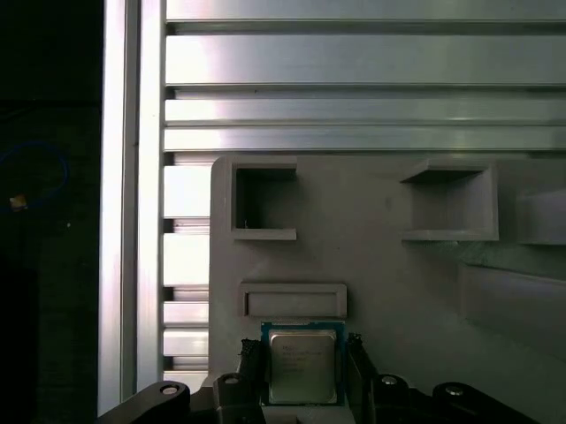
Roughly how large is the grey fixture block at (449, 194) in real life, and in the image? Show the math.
Physical span ≈ 3.8 cm
Endpoints: (449, 159), (449, 239)
Span in the image = 239 − 159 = 80 px
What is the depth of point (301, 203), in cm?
20.1
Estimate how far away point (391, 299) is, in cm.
19.8
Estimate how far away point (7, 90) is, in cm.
106.1
